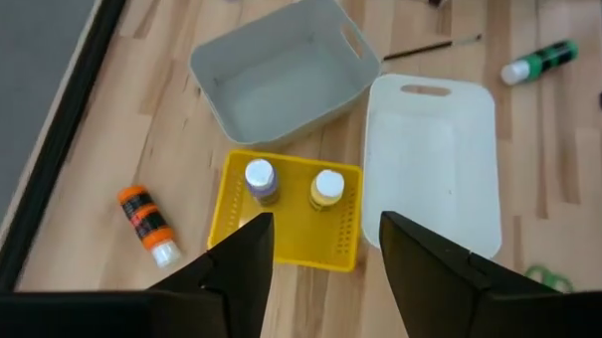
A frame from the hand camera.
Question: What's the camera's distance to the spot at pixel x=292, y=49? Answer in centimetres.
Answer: 46.3 cm

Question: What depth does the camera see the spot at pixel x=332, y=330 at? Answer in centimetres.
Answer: 36.4 cm

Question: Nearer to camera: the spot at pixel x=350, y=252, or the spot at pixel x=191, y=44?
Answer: the spot at pixel x=350, y=252

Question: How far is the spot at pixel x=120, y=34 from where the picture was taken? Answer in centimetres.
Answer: 47.3 cm

